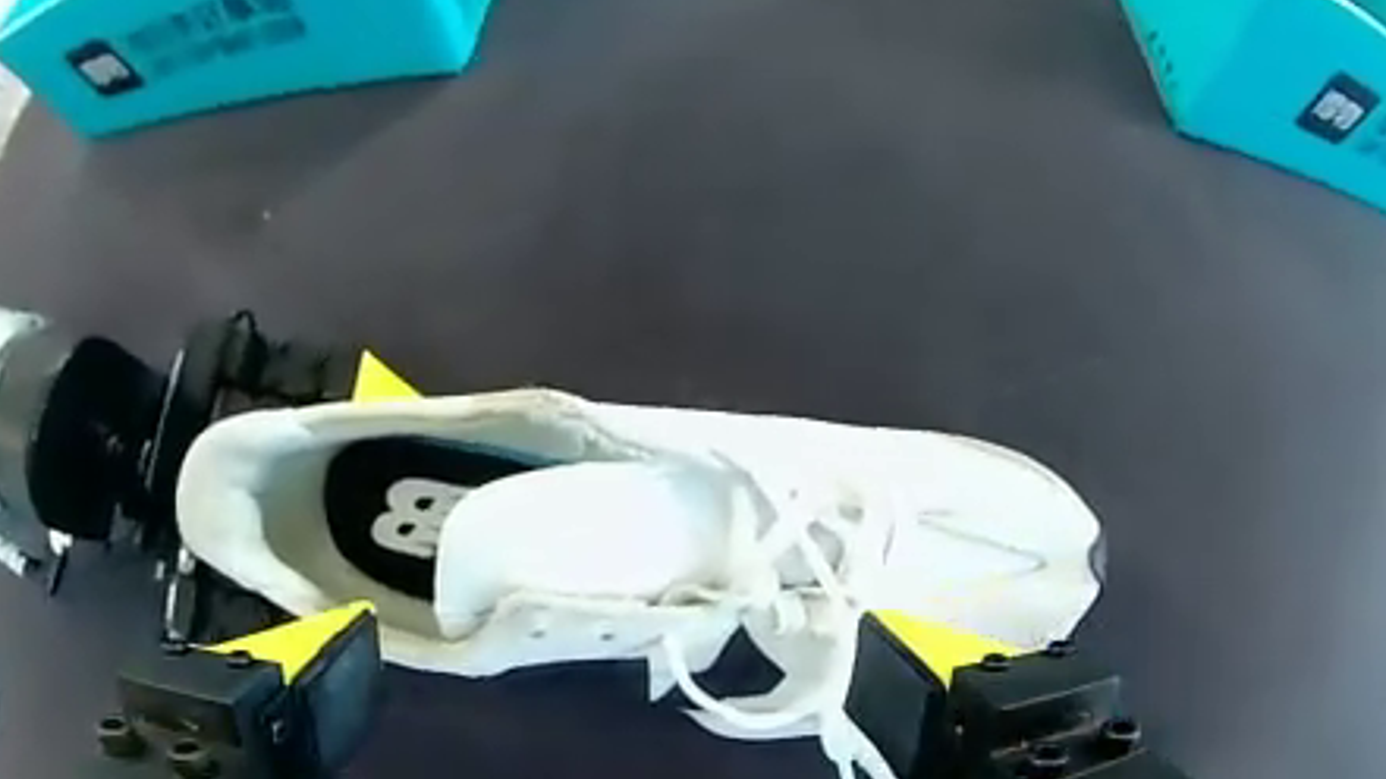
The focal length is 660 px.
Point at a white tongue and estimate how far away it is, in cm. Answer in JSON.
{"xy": [579, 529], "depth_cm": 14.8}
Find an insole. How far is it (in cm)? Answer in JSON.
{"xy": [391, 485], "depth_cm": 22.1}
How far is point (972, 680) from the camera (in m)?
0.07
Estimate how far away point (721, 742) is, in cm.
21.9
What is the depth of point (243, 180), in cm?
33.6
